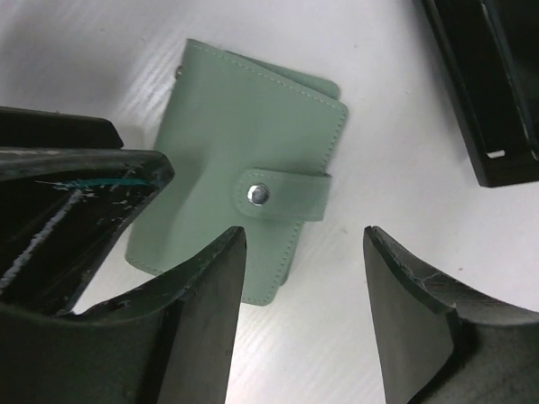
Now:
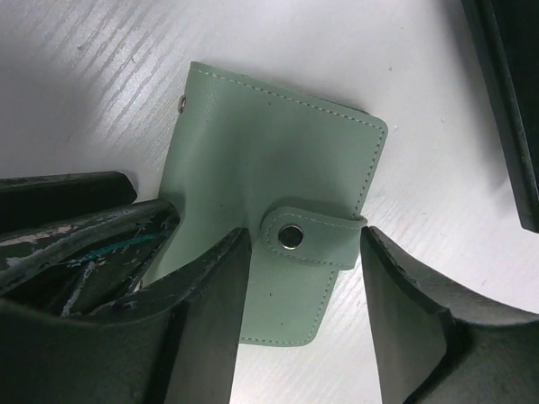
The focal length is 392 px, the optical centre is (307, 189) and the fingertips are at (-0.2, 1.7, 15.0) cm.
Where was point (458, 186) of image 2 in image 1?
[421, 151]
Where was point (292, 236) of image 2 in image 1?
[260, 194]
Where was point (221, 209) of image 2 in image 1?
[204, 166]
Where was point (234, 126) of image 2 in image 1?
[219, 95]
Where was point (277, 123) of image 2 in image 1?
[254, 95]
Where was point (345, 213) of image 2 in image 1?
[312, 170]
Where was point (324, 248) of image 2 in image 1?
[290, 202]
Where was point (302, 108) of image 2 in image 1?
[276, 85]
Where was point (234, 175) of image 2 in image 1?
[216, 137]
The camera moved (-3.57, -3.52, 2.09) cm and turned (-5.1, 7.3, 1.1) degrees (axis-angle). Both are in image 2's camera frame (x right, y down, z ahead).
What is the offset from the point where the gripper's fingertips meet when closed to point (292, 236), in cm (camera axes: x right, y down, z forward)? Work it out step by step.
Same point in image 1: (260, 194)
Lens distortion: small
Without the rotation = (260, 194) rotated by (5.1, -7.3, -1.1) degrees = (208, 160)
Disparity in x = 208 − 292 = -84 px
Pixels from centre = 208 − 307 = -99 px
Depth = (focal length × move right − pixels from centre × move ahead) ÷ disparity = (392 × (-3.57) − (-99) × 2.09) ÷ (-84) = (-1399.44 − (-206.91)) ÷ (-84) = -1192.53 ÷ (-84) = 14.2 cm
Right of the camera = (x − centre x) × depth ÷ focal length = (292 − 307) × 14.2 ÷ 392 = -0.5 cm
Down from the camera = (y − centre y) × depth ÷ focal length = (236 − 189) × 14.2 ÷ 392 = 1.7 cm
Offset = (right, down, depth) − fingertips = (-0.5, 1.7, 14.2) − (-0.2, 1.7, 15.0) = (-0.3, 0.0, -0.8) cm
If I closed now, would that point be between the fingertips? yes
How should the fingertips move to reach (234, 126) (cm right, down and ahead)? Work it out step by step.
Same point in image 1: (219, 95)
Lens distortion: small
Without the rotation = (219, 95) rotated by (5.1, -7.3, -1.1) degrees = (159, 55)
Disparity in x = 159 − 234 = -75 px
Pixels from centre = 159 − 307 = -148 px
Depth = (focal length × move right − pixels from centre × move ahead) ÷ disparity = (392 × (-3.57) − (-148) × 2.09) ÷ (-75) = (-1399.44 − (-309.32)) ÷ (-75) = -1090.12 ÷ (-75) = 14.5 cm
Right of the camera = (x − centre x) × depth ÷ focal length = (234 − 307) × 14.5 ÷ 392 = -2.7 cm
Down from the camera = (y − centre y) × depth ÷ focal length = (126 − 189) × 14.5 ÷ 392 = -2.3 cm
Offset = (right, down, depth) − fingertips = (-2.7, -2.3, 14.5) − (-0.2, 1.7, 15.0) = (-2.5, -4.0, -0.5) cm
If I closed now, would that point be between the fingertips? no
